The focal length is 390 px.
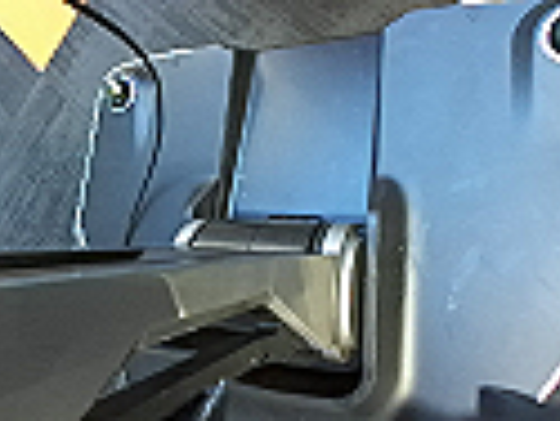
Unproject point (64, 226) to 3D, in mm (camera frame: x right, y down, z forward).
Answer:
(-503, 37, 918)

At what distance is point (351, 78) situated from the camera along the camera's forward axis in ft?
1.537

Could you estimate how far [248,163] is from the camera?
493mm

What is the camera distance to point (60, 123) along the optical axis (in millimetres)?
939

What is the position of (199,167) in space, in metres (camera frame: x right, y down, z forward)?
(-0.102, -0.054, 0.495)

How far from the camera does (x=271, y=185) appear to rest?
0.478 meters

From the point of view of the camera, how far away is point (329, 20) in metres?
0.718

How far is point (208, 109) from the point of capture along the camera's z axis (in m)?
0.503

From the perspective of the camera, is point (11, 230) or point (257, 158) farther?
point (11, 230)

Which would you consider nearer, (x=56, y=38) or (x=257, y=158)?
(x=257, y=158)

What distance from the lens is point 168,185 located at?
510mm

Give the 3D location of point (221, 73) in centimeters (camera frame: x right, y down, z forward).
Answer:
(-7.4, -17.5, 50.3)

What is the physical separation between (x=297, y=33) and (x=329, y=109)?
0.348m

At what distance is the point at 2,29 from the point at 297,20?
84.1 cm

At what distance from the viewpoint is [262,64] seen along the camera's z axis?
50.8 cm

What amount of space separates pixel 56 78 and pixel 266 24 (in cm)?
55.0

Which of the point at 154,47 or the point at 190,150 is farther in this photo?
the point at 154,47

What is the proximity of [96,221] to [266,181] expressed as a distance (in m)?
0.249

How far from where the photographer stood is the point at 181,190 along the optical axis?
0.500 metres

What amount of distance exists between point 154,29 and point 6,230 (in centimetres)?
63.2

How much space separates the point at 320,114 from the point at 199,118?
156 mm
